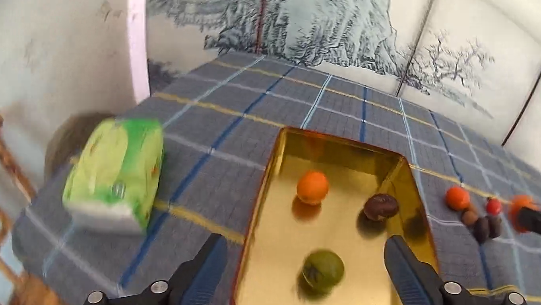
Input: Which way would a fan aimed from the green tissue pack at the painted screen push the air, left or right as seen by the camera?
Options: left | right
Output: right
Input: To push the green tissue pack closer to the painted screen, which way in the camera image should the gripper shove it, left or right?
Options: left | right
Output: right
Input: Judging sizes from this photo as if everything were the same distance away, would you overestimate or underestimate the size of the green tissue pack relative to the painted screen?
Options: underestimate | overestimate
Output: overestimate
